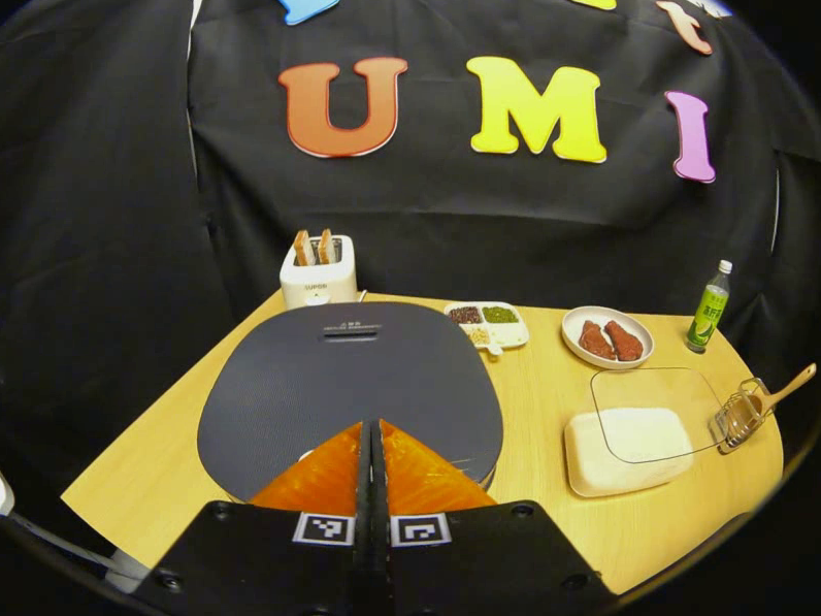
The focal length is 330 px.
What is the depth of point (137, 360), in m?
0.667
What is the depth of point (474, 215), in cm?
69.8
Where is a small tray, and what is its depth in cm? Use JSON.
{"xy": [506, 334], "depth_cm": 54.4}
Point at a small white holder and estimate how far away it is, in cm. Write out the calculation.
Pixel: (315, 285)
Opposite edges: (279, 276), (355, 267)
Span in pixels = √((355 - 279)² + (276 - 267)²) = 77 px
True span ≈ 11.9 cm
Depth = focal length · true span / span in pixels = 330 · 11.9 / 77 = 51.0 cm
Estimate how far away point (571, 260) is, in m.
0.701
